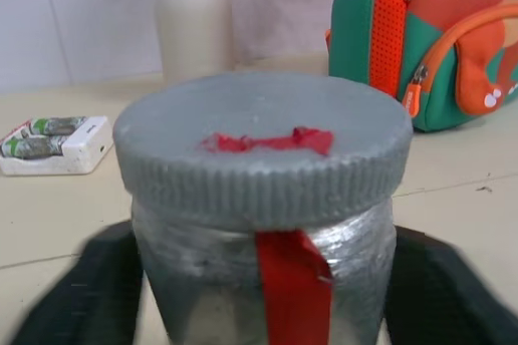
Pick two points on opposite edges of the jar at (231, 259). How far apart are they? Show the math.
Physical span ≈ 4.4 cm
Edge pixels: (143, 259), (392, 259)
Apparent span = 392 − 143 = 249 px
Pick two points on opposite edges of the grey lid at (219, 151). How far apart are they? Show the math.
Physical span ≈ 4.5 cm
Edge pixels: (116, 151), (408, 151)
Apparent span = 408 − 116 = 292 px
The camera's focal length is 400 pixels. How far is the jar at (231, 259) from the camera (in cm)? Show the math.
Distance from the camera = focal length × physical span ÷ apparent span = 400 × 4.4 ÷ 249 = 7.1 cm
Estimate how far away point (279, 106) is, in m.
0.071
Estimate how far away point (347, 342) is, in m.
0.068
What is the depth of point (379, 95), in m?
0.076
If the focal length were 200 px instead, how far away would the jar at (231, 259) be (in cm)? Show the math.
Distance from the camera = focal length × physical span ÷ apparent span = 200 × 4.4 ÷ 249 = 3.5 cm
